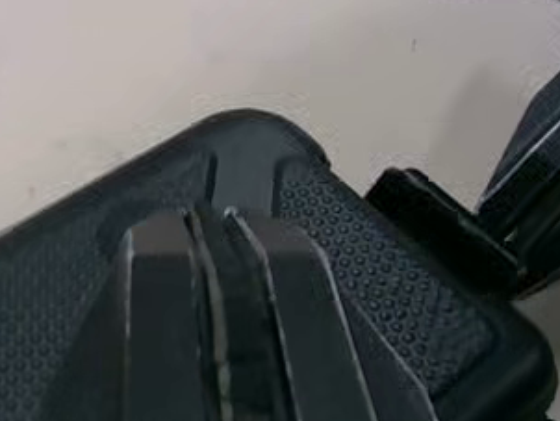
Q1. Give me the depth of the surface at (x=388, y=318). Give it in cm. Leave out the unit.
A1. 10.8

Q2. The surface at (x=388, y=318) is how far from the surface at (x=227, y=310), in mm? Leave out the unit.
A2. 46

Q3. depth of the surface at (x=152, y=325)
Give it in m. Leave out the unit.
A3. 0.064

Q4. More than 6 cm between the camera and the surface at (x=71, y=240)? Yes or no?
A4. yes

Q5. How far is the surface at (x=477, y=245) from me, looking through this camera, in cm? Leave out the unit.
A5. 12.3

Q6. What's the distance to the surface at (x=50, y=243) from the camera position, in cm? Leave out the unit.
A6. 12.2

